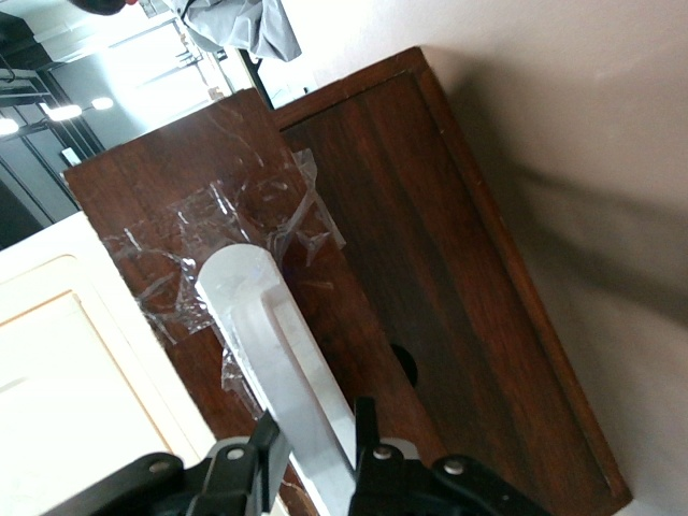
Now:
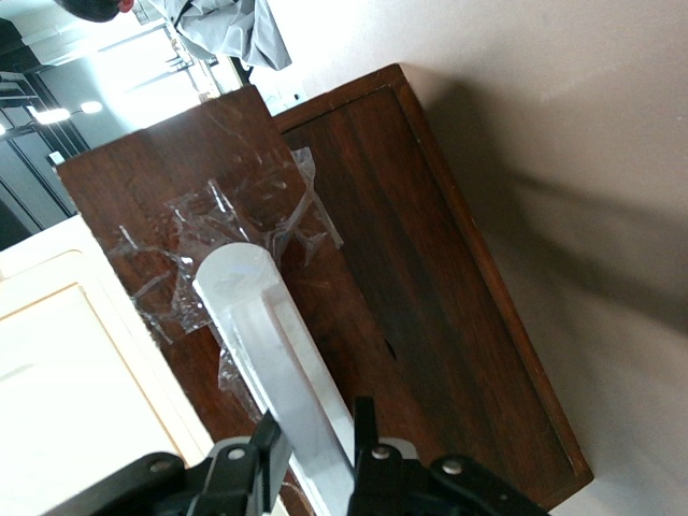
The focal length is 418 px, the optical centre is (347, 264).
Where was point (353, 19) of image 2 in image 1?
[368, 0]
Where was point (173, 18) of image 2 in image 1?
[180, 10]
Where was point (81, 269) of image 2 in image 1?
[75, 275]
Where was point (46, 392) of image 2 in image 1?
[40, 408]
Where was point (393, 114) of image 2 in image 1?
[414, 102]
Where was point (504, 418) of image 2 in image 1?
[535, 434]
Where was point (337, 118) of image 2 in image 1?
[352, 108]
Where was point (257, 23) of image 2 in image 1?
[265, 13]
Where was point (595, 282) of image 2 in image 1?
[649, 291]
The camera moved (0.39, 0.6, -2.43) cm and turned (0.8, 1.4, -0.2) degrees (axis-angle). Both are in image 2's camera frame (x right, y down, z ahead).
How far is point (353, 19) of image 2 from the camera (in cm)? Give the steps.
In image 1: (368, 0)
Lens distortion: small
Without the rotation = (368, 0) rotated by (-0.8, -1.4, 0.2) degrees = (359, 8)
Shift in y = 8 - 19 = -11 px
Pixels from centre = 8 - 264 = -256 px
Depth = (focal length * move down - pixels from centre * move ahead) / shift = (418 * 0.6 - (-256) * (-2.43)) / (-11) = (250.8 - 622.08) / (-11) = -371.28 / (-11) = 33.8 cm
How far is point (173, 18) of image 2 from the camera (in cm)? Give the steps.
In image 1: (180, 10)
Lens distortion: small
Without the rotation = (180, 10) rotated by (-0.8, -1.4, 0.2) degrees = (170, 15)
Shift in x = 170 - 173 = -3 px, too small to triangulate
Depth: about 105.1 cm
